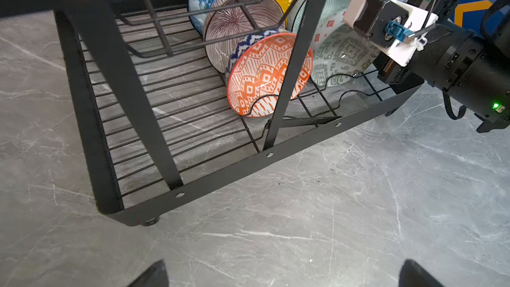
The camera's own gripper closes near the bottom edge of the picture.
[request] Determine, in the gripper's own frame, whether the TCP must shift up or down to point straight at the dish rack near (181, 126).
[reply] Go down.
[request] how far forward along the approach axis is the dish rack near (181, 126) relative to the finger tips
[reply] It's 0.226 m.
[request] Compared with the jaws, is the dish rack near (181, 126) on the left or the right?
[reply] The answer is left.
